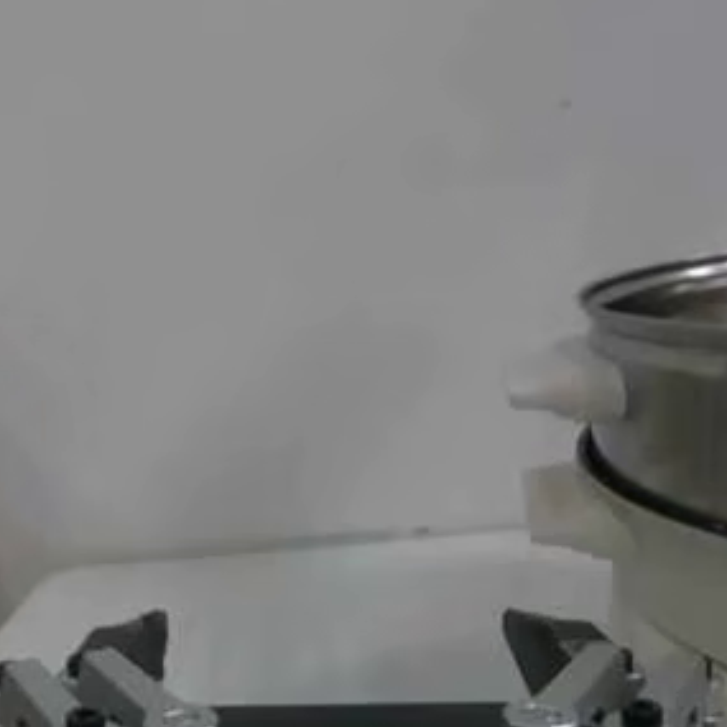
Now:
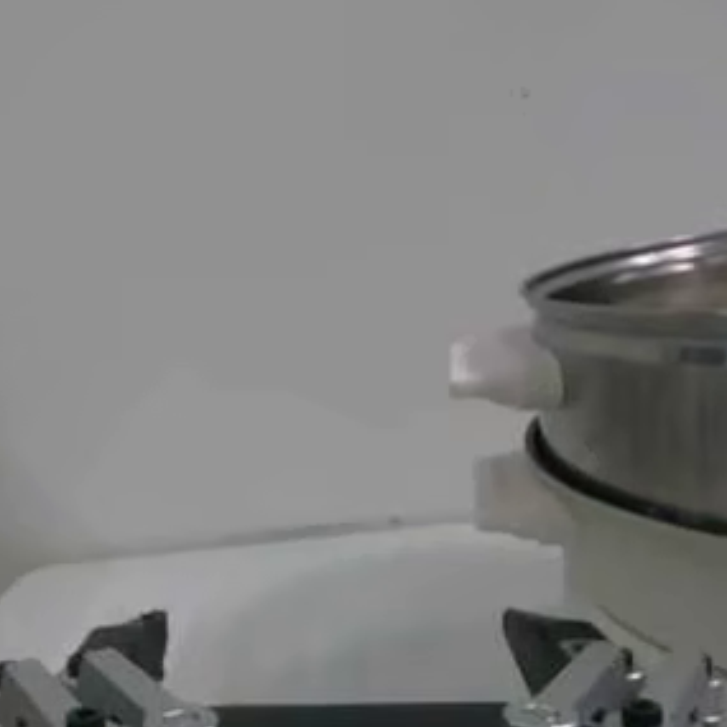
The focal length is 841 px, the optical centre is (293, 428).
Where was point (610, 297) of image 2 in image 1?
[666, 309]
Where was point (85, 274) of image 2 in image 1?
[118, 275]
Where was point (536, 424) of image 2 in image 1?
[589, 436]
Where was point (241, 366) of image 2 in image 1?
[272, 370]
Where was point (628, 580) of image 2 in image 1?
[690, 597]
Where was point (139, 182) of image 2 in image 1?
[174, 184]
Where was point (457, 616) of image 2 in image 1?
[492, 627]
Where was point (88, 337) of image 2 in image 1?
[118, 339]
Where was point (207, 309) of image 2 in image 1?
[240, 313]
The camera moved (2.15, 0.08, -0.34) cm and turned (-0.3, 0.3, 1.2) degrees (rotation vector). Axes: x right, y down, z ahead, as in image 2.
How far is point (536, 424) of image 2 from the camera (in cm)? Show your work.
Same point in image 1: (589, 436)
Lens distortion: small
With the camera's turn undone = (589, 436) rotated by (0.3, -0.3, -1.2) degrees = (584, 425)
Parallax in x = 584 - 536 = 48 px
Pixels from centre = 584 - 293 = 291 px
Depth = (focal length * move right - pixels from centre * move ahead) / parallax = (841 * 2.15 - 291 * (-0.34)) / 48 = (1808.15 - (-98.94)) / 48 = 1907.09 / 48 = 39.7 cm
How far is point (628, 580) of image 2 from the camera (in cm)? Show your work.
Same point in image 1: (690, 597)
Lens distortion: small
With the camera's turn undone = (690, 597) rotated by (0.3, -0.3, -1.2) degrees = (688, 584)
Parallax in x = 688 - 628 = 60 px
Pixels from centre = 688 - 293 = 395 px
Depth = (focal length * move right - pixels from centre * move ahead) / parallax = (841 * 2.15 - 395 * (-0.34)) / 60 = (1808.15 - (-134.3)) / 60 = 1942.45 / 60 = 32.4 cm
